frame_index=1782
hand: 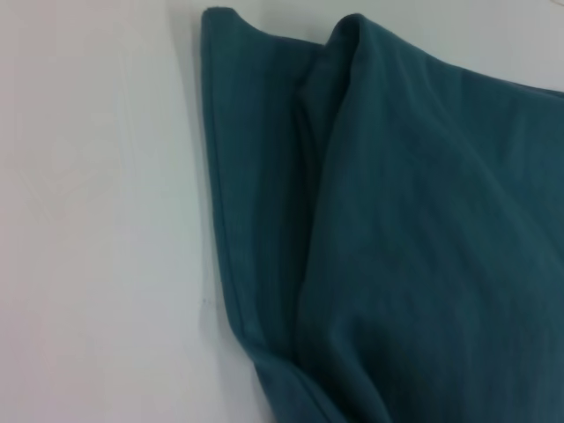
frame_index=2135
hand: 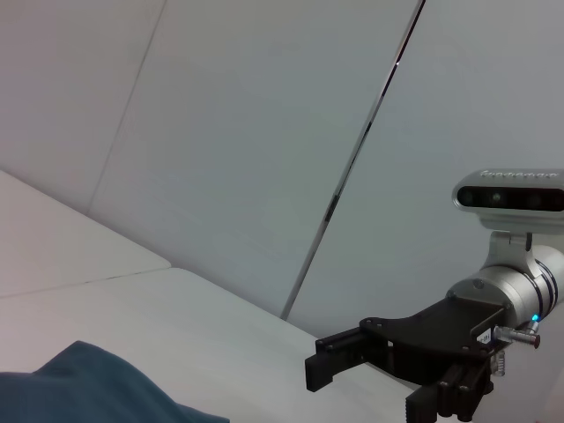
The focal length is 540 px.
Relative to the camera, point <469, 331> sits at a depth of 13 in.
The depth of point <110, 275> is 28 in.
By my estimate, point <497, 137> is 29 in from the camera.
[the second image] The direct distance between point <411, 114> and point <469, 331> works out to 19 in.
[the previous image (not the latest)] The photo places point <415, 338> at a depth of 8 in.
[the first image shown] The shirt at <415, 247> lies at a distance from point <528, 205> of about 4 in.
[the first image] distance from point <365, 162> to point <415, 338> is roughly 3 in
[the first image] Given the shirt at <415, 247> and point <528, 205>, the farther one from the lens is point <528, 205>.
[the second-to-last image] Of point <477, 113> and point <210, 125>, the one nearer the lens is point <210, 125>.
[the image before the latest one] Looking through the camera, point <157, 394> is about 7 in away.
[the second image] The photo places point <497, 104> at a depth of 29 in.
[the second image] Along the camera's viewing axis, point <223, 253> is 34 in out.
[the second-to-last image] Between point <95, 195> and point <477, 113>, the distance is 8 in.
